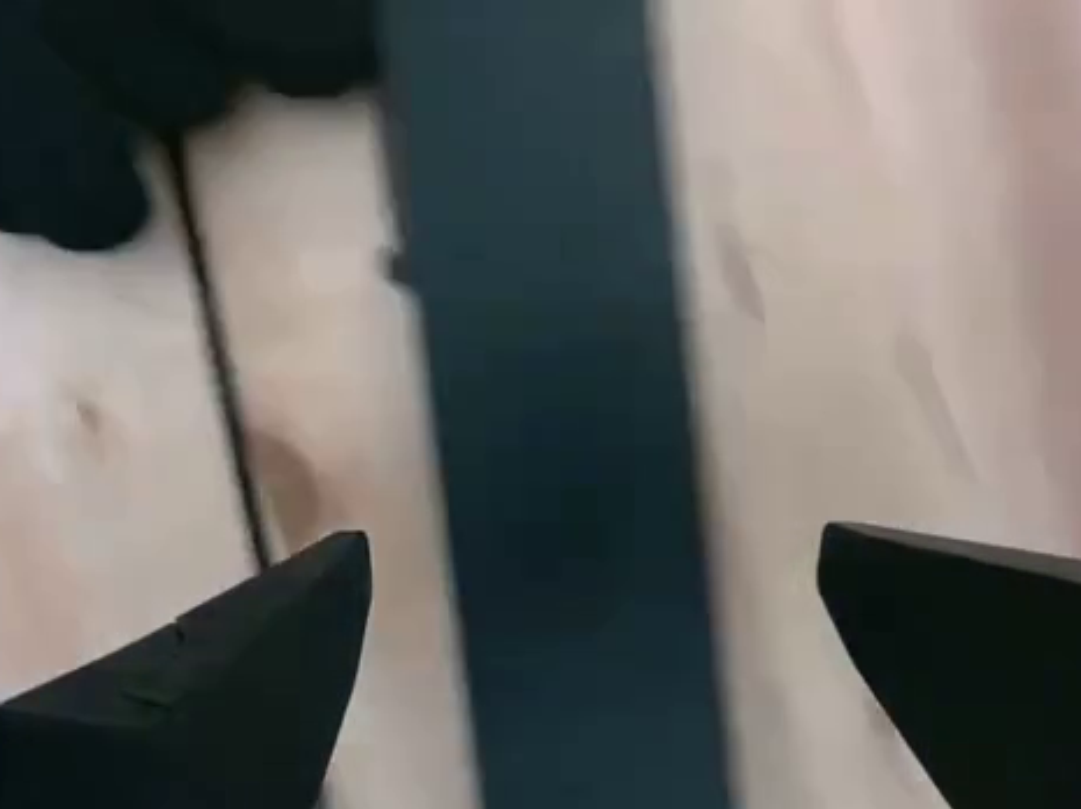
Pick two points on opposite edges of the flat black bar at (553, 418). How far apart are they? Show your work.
Actual span ≈ 4.8 cm
Opposite edges: (439, 432), (691, 403)
Span in the image = √((691 - 439)² + (432 - 403)²) = 254 px
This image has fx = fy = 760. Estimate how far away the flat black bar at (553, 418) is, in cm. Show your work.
Depth = focal length · actual span / span in the image = 760 · 4.8 / 254 = 14.4 cm
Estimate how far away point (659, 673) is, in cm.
14.7
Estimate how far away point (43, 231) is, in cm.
13.8
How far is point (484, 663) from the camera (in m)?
0.147
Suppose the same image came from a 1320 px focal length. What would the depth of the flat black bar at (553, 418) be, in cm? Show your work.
Depth = focal length · actual span / span in the image = 1320 · 4.8 / 254 = 24.9 cm
